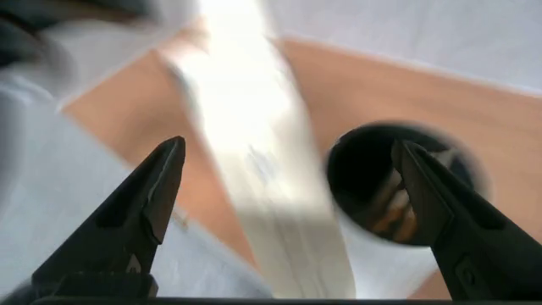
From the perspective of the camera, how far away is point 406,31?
59.0 centimetres

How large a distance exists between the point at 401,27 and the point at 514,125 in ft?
0.939

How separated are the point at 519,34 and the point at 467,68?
0.097 metres

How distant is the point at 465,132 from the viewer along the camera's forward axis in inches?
19.95

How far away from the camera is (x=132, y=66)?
918mm

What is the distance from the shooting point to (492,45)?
0.514 meters

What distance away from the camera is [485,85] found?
569 millimetres

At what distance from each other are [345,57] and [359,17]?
0.115 metres

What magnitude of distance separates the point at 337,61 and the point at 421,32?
0.217 meters

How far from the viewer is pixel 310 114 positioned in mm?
609

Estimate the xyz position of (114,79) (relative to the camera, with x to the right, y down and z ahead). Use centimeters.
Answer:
(-50.4, -23.1, 89.1)

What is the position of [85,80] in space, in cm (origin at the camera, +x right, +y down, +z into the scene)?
(-55.8, -21.3, 83.1)

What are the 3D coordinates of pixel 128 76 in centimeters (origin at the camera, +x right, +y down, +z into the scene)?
(-47.3, -24.6, 91.7)

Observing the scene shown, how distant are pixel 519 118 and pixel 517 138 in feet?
0.182

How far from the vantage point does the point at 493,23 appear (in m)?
0.492

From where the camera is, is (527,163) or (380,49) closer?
(527,163)

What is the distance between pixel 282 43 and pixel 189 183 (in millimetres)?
517

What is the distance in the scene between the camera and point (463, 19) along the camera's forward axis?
51.4cm

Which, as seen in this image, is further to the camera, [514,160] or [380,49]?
[380,49]

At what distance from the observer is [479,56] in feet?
1.772
